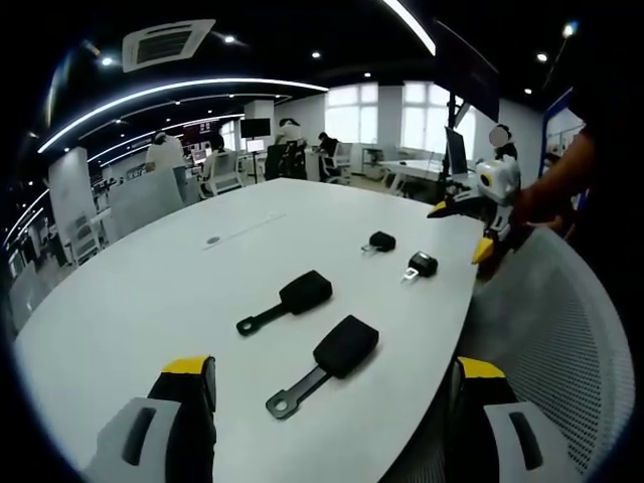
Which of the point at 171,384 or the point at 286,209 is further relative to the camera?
the point at 286,209

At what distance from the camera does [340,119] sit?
4.232 metres

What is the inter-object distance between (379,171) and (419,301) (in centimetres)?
434.6

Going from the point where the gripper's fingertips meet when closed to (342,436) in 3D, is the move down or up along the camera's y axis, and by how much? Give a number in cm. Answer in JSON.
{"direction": "down", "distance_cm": 12.3}

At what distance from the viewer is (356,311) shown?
12.29 inches

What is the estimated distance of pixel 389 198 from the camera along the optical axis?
80.6 cm

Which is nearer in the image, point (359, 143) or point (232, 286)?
point (232, 286)

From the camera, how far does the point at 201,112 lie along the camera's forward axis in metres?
4.258

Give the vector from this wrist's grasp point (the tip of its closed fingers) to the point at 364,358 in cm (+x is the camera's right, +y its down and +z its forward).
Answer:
(3.7, 6.5, 11.8)

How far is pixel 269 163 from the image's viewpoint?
2734mm

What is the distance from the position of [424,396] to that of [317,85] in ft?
19.012

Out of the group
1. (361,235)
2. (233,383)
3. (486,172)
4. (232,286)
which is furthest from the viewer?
(361,235)

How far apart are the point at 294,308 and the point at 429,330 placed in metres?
0.199

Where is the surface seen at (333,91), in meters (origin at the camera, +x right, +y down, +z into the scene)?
(0.051, -3.953, 3.977)

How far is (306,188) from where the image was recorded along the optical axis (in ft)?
3.156

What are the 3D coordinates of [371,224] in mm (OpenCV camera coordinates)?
(113, -87, 584)

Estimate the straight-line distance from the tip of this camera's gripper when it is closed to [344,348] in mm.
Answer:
122

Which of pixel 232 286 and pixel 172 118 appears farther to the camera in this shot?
pixel 172 118

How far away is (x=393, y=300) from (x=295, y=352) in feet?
0.571

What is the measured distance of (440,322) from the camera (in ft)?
0.918

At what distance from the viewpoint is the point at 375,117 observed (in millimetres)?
3739

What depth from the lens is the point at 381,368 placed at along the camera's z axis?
0.744ft

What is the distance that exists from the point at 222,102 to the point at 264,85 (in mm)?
1340

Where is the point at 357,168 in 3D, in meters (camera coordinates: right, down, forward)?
(0.579, -1.929, 4.389)

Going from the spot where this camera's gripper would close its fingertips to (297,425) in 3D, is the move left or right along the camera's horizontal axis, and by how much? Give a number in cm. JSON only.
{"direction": "left", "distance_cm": 3.9}

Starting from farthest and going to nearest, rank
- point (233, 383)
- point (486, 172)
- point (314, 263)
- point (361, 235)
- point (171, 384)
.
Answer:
point (361, 235) > point (314, 263) > point (486, 172) > point (233, 383) > point (171, 384)

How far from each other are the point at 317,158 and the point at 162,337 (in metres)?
4.151
